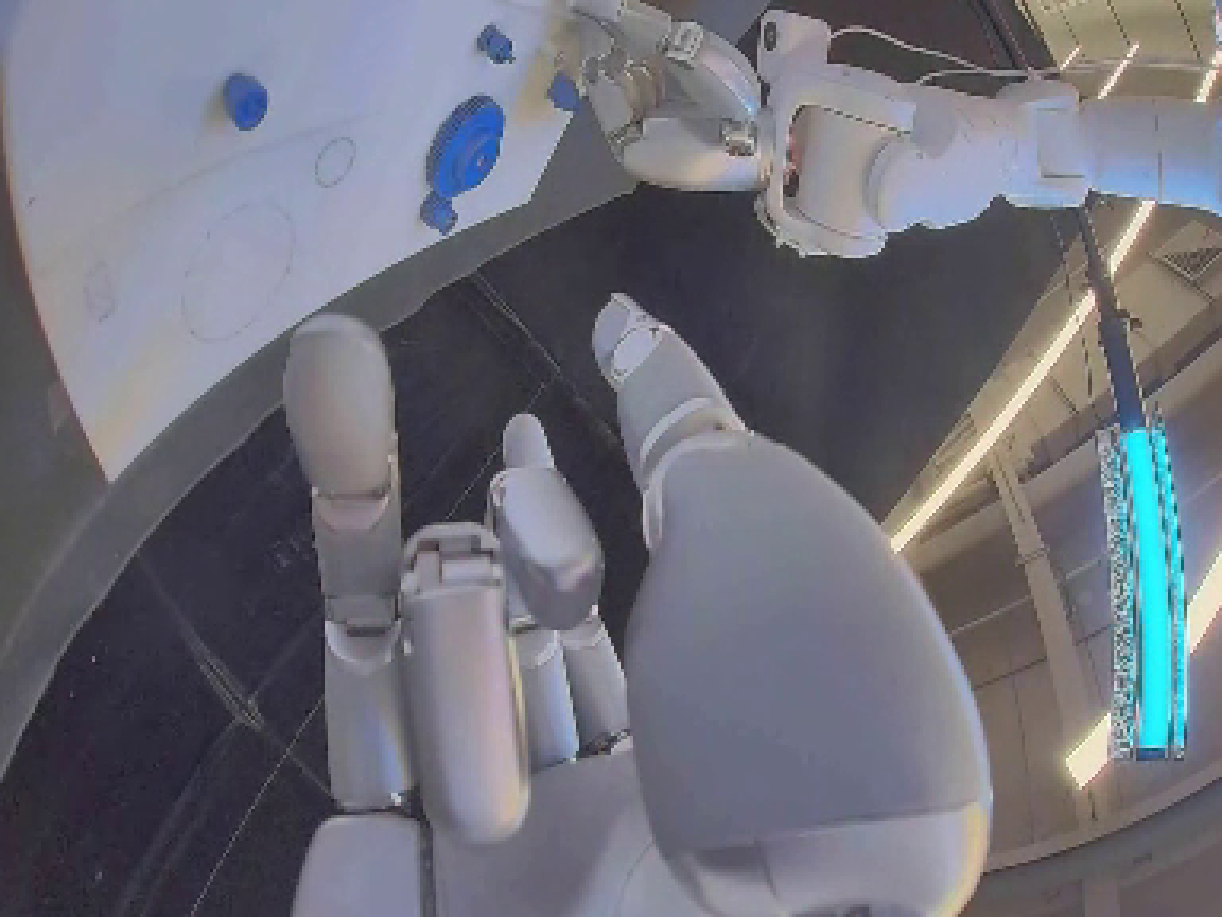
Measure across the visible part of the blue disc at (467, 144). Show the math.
Actual size: about 6.1 cm
Edges: (440, 200), (489, 100)
Size in pixels = sqrt((489 - 440)^2 + (200 - 100)^2) = 111 px
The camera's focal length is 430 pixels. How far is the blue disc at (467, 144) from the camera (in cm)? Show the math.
Distance from the camera = focal length * actual size / size in pixels = 430 * 6.1 / 111 = 23.6 cm
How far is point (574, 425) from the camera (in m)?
0.905
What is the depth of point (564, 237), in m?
0.854
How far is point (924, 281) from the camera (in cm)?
97.7
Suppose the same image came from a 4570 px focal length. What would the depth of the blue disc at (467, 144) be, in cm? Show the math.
Distance from the camera = focal length * actual size / size in pixels = 4570 * 6.1 / 111 = 251.1 cm
